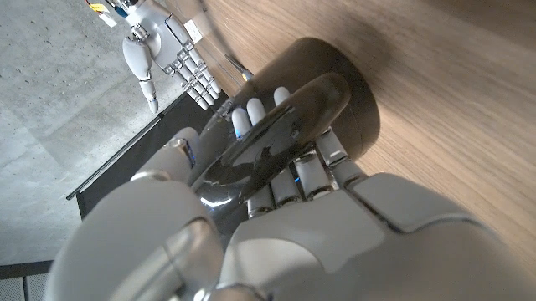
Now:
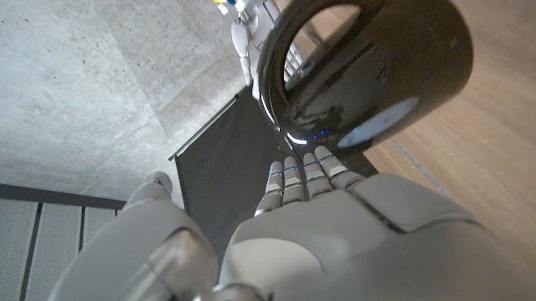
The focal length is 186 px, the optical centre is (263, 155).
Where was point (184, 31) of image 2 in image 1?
[78, 38]
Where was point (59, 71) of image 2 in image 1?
out of view
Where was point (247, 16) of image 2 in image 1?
[145, 33]
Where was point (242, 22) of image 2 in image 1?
[138, 39]
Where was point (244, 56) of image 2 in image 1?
[145, 79]
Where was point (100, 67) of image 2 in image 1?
out of view
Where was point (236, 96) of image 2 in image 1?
[160, 115]
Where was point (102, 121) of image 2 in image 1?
out of view
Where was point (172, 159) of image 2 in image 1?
[73, 196]
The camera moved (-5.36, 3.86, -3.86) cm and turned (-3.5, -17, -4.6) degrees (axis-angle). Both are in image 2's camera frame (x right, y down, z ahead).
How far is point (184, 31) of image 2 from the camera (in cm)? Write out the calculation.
Match in image 1: (78, 38)
Lens distortion: small, but non-square pixels can throw off triangulation
Estimated depth ≈ 84.6 cm
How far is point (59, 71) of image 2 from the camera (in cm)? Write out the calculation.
Match in image 1: out of view, so can't triangulate
Estimated depth ≈ 74.8 cm
